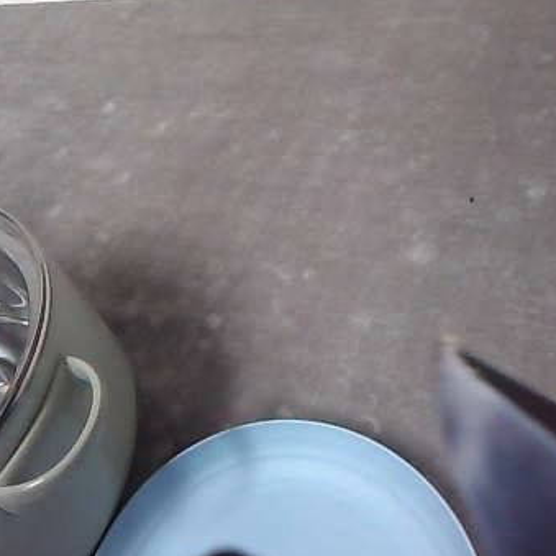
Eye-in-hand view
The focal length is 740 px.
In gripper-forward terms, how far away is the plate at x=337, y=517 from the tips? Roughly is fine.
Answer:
19 cm.
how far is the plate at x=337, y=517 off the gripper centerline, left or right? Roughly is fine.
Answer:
6 cm to the right.
